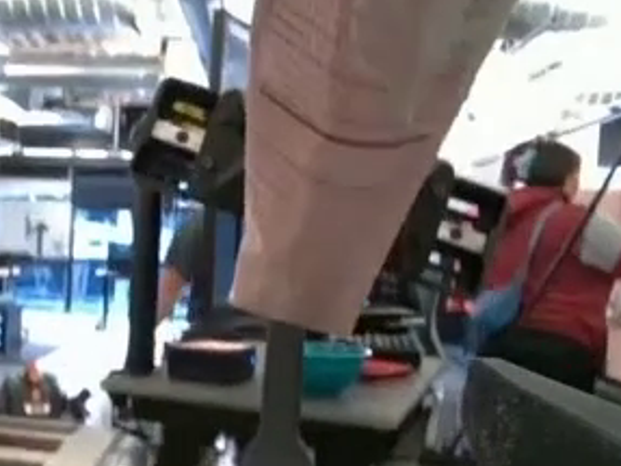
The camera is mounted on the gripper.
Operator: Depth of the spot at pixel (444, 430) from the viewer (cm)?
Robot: ~114.0 centimetres
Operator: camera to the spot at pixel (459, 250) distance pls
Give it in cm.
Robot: ~38.6 centimetres
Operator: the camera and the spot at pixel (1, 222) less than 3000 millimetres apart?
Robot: no
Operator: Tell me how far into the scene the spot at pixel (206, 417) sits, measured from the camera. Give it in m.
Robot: ~0.991 metres
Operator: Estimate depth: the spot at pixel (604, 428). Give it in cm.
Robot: ~8.7 centimetres
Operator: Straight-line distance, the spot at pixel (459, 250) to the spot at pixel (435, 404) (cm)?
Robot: ~95.2 centimetres
